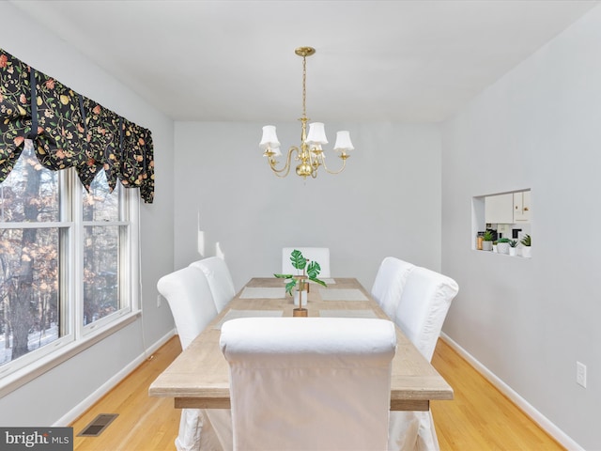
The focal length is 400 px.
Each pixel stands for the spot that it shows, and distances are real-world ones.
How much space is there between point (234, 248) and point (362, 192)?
5.32ft

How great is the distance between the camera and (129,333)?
11.2ft

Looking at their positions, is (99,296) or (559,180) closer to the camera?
(559,180)

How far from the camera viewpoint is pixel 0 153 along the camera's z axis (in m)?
1.83

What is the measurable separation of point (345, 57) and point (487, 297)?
7.46 ft

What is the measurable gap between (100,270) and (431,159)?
143 inches

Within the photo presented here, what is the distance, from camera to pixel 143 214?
373 centimetres

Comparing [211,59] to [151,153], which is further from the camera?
[151,153]

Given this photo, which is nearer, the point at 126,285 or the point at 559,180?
the point at 559,180

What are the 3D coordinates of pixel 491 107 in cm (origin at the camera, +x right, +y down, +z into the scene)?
(160, -99, 332)

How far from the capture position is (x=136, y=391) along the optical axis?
3002 millimetres

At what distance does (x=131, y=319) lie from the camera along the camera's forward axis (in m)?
3.42

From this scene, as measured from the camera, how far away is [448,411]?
8.83ft

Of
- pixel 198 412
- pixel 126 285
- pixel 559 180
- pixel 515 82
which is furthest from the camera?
pixel 126 285

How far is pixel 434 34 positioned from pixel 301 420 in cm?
230

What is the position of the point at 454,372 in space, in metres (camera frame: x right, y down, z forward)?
(1.33, 1.27, 3.43)

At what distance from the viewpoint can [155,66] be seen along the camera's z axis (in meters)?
2.93

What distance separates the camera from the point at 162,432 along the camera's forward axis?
2398 mm

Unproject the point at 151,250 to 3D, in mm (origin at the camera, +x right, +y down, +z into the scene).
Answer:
(-1477, 247, 3928)

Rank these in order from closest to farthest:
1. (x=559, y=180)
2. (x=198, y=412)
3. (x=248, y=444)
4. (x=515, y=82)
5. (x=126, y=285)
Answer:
(x=248, y=444) → (x=198, y=412) → (x=559, y=180) → (x=515, y=82) → (x=126, y=285)

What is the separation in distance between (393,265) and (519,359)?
1158 millimetres

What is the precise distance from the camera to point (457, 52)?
105 inches

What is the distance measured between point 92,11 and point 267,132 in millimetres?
1153
